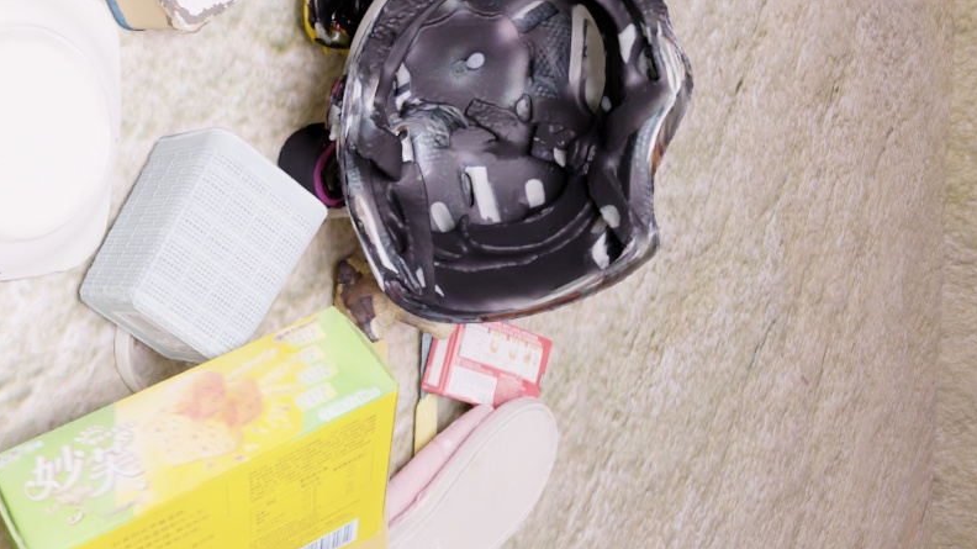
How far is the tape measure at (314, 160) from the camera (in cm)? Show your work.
Endpoints: (324, 123), (325, 206)
Real size: about 5.7 cm
Size in the image = sqrt((325 - 324)^2 + (206 - 123)^2) = 83 px
Focal length: about 1130 px
Distance from the camera = focal length * real size / size in the image = 1130 * 5.7 / 83 = 77.6 cm
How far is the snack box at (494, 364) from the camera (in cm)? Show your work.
Endpoints: (424, 359), (547, 366)
Real size: about 10.7 cm
Size in the image = sqrt((547 - 424)^2 + (366 - 359)^2) = 123 px
Distance from the camera = focal length * real size / size in the image = 1130 * 10.7 / 123 = 98.3 cm
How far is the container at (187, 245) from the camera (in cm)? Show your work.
Endpoints: (258, 151), (140, 342)
Real size: about 13.0 cm
Size in the image = sqrt((258 - 140)^2 + (342 - 151)^2) = 225 px
Distance from the camera = focal length * real size / size in the image = 1130 * 13.0 / 225 = 65.3 cm
